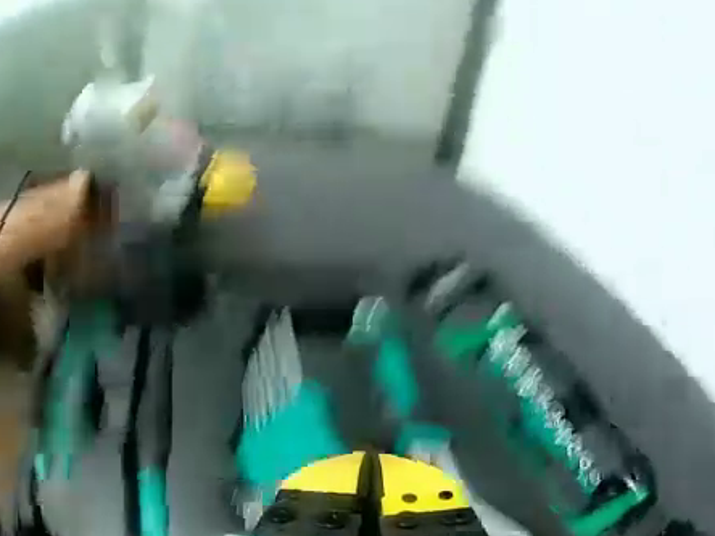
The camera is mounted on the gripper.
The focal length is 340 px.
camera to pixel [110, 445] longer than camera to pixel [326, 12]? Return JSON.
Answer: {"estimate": false}
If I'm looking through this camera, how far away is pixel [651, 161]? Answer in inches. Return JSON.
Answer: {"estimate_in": 12.7}
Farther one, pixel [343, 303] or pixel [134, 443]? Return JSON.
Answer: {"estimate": "pixel [343, 303]"}
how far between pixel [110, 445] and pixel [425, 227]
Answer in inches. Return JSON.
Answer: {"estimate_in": 17.3}
